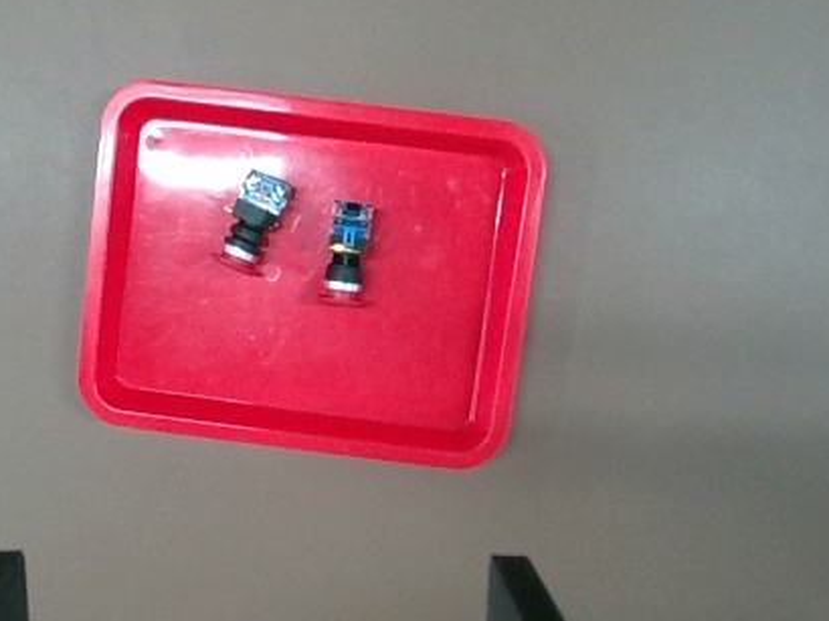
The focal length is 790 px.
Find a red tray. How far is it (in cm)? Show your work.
Location: (195, 348)
Edge pixels: (89, 248), (526, 300)
Size in the image = √((526 − 89)² + (300 − 248)²) = 440 px
Physical size ≈ 33.4 cm
Distance = focal length × physical size ÷ size in the image = 790 × 33.4 ÷ 440 = 60.0 cm
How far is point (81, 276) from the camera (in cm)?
62.5
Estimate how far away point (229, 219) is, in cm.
61.6
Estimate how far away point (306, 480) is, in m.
0.64
